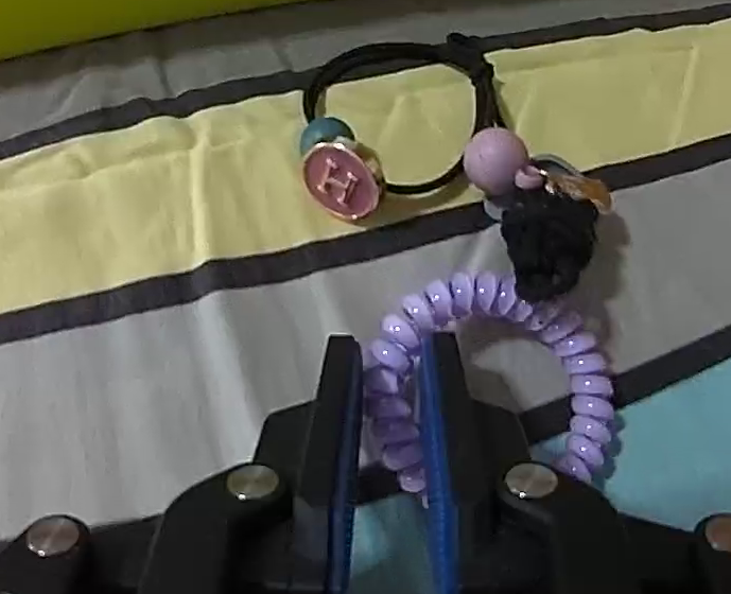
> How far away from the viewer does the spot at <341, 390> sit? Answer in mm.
It's about 105 millimetres away.
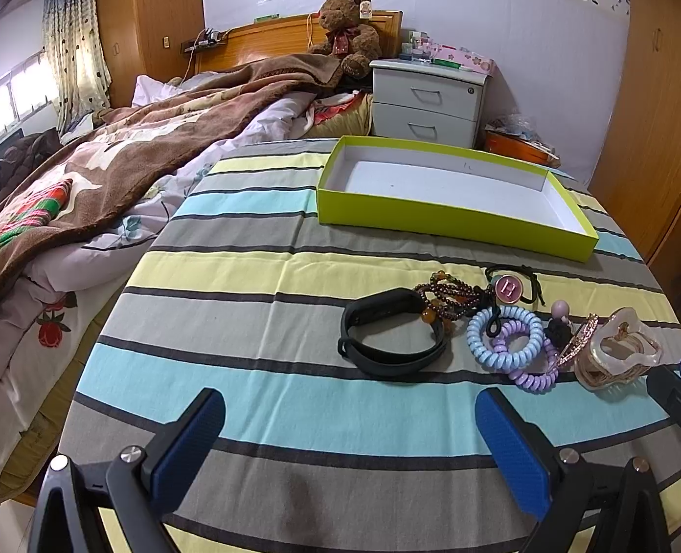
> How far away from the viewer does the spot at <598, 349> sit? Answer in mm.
It's about 134 millimetres away.
